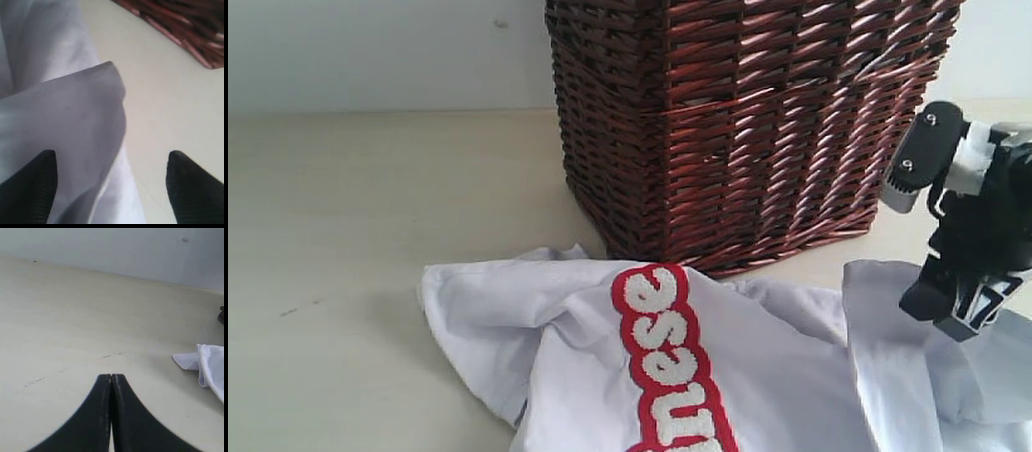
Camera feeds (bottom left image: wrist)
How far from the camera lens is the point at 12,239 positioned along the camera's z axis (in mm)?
618

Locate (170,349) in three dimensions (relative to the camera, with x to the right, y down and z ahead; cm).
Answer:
(10.7, 1.7, 42.4)

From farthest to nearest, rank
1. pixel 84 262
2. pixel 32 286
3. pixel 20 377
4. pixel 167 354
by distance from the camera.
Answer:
pixel 84 262 → pixel 32 286 → pixel 167 354 → pixel 20 377

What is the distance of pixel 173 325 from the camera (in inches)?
19.20

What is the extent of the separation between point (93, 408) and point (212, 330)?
46.5cm

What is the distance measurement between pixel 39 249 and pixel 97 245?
0.16 metres

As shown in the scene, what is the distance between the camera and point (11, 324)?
0.41 metres

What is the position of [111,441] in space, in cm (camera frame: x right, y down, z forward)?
(0.0, 4.6, 10.6)

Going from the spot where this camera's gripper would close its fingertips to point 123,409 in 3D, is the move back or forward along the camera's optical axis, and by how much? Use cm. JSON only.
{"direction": "back", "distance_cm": 3.7}

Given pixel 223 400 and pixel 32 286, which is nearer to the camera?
pixel 223 400

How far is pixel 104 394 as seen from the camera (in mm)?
94

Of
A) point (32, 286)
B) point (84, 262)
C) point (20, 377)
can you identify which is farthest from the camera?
point (84, 262)

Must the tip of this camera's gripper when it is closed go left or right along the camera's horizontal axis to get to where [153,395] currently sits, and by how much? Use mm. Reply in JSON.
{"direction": "right", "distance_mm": 59}

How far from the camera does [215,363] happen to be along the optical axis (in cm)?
34.8

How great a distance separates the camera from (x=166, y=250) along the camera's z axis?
60.3cm

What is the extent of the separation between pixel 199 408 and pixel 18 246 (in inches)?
23.56

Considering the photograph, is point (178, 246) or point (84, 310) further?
point (178, 246)

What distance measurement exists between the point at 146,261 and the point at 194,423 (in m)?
0.45

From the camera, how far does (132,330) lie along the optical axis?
0.45m

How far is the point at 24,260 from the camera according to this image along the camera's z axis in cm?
64.2

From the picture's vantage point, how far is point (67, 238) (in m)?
0.60

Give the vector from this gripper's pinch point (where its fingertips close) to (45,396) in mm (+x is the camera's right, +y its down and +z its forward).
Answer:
(-88, 48, 187)

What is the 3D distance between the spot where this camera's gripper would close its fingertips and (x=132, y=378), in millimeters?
237

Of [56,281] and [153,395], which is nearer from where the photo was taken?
[153,395]

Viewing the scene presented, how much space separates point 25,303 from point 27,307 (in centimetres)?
1.5

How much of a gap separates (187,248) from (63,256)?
0.33m

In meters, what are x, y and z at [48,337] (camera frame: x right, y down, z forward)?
(-0.111, -0.005, 0.403)
